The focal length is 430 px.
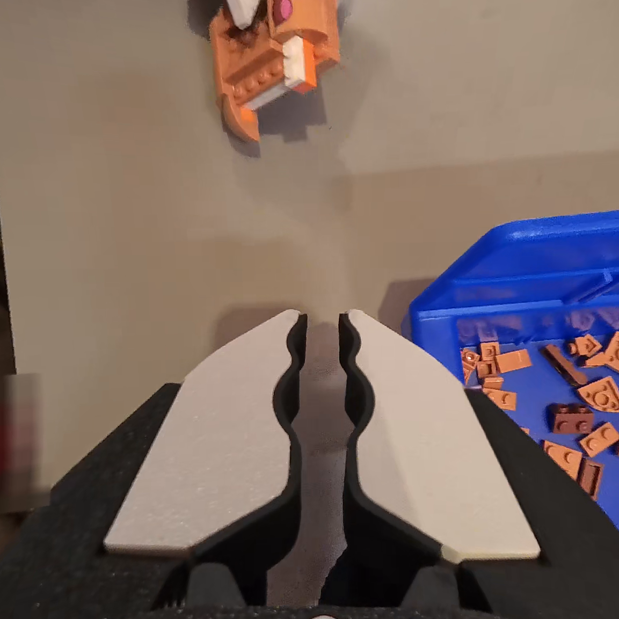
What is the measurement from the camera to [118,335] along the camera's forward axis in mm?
215

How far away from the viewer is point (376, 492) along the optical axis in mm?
70

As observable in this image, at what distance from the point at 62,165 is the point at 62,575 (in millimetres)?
235

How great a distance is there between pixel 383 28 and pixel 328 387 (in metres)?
0.197

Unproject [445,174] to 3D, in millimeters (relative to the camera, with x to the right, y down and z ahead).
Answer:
(70, -68, 223)

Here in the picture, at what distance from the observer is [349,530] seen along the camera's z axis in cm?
7.3

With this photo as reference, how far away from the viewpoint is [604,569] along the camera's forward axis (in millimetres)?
58

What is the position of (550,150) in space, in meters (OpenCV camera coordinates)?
(0.123, -0.080, 0.222)

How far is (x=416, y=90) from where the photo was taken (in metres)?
0.236

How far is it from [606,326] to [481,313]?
72mm

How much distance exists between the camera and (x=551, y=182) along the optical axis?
0.218 meters

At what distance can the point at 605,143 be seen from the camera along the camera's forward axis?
0.723 feet

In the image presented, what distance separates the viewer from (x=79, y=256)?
22.7 cm

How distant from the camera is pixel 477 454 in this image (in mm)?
77

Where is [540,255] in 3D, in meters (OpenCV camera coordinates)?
(0.062, -0.014, 0.115)
